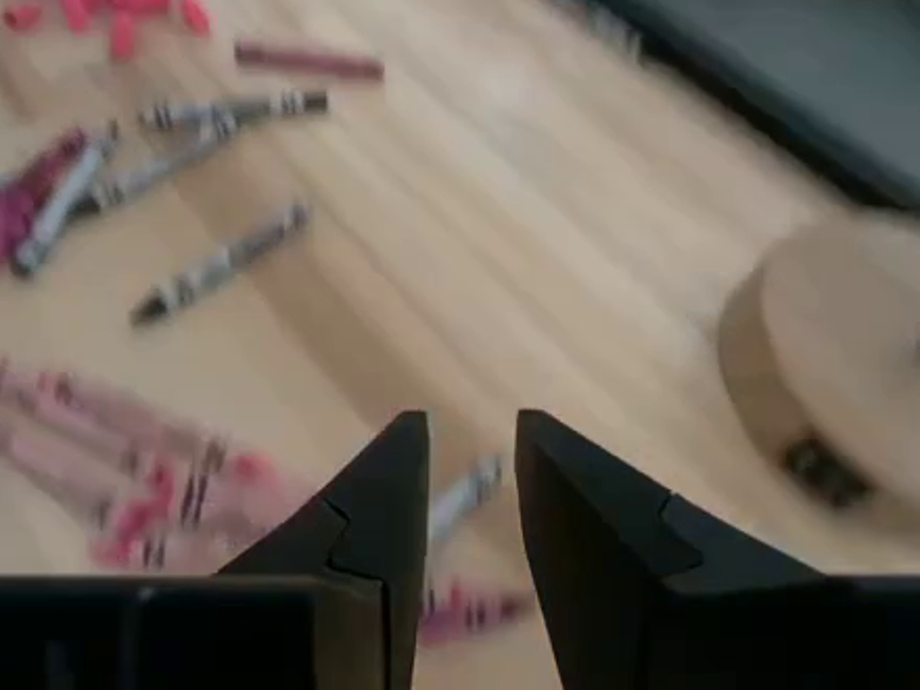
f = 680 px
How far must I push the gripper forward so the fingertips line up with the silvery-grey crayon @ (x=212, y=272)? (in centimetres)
17.4 cm along the approach axis.
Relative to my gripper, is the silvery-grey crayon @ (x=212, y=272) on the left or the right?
I'm going with left.
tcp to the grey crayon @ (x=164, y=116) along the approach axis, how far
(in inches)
That'd be 9.6 in.
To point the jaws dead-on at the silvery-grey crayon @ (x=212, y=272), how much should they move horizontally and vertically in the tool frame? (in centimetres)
To center the silvery-grey crayon @ (x=212, y=272) on the tool axis, the gripper moves 9.4 cm left and 2.6 cm down.
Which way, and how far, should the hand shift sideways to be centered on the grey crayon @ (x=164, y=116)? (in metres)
Roughly 0.131 m left for the grey crayon @ (x=164, y=116).
